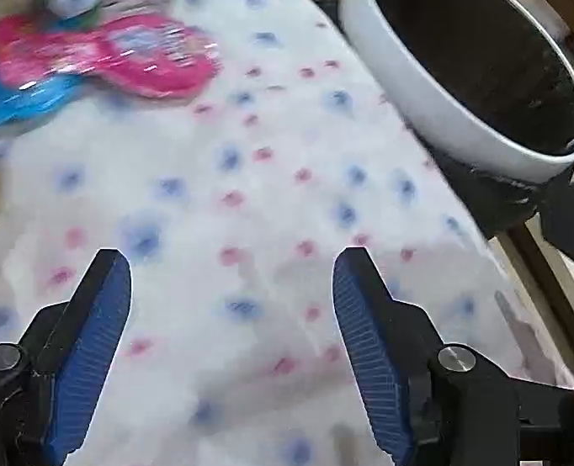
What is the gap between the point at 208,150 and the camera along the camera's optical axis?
0.213 metres

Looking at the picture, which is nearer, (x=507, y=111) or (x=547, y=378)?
(x=547, y=378)

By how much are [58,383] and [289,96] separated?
19.7 centimetres

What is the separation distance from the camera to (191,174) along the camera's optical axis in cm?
20.4

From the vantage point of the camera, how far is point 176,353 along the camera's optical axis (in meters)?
0.170

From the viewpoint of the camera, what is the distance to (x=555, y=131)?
34.4 cm

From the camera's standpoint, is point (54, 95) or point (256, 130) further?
point (256, 130)

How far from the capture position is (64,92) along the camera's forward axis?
0.185 metres

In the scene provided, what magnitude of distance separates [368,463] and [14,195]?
16.2 cm

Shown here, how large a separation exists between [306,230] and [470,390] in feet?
0.473

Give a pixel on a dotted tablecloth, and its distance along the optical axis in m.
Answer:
(252, 166), 0.219 m

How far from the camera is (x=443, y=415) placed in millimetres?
77

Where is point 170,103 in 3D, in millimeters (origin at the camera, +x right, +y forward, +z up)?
(-50, 216, 55)

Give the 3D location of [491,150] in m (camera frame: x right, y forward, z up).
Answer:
(0.111, 0.263, 0.040)

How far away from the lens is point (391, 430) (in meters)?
0.080

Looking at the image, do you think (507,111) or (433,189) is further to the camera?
(507,111)

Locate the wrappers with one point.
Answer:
(50,14)

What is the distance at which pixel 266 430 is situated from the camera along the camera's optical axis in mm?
171

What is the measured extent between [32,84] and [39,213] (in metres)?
0.048
